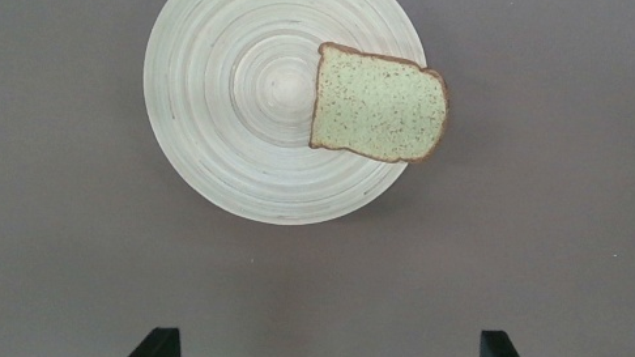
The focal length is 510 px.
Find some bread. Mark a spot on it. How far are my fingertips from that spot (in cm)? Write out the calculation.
Where the fingertips would meet: at (332, 339), depth ≈ 16.4 cm
Bread: at (379, 103), depth ≈ 52.9 cm
Ahead = object depth - fingertip depth = 52.9 - 16.4 = 36.5 cm
Right of the fingertips ≈ 2.6 cm
Down from the fingertips ≈ -10.8 cm
Straight-line distance = √(ahead² + right² + down²) = √(36.5² + 2.6² + (-10.8)²) = 38.2 cm
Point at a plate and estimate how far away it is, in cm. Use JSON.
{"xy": [239, 32], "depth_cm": 53.5}
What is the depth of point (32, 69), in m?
0.559
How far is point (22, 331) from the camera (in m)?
0.660
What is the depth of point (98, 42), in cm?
55.2
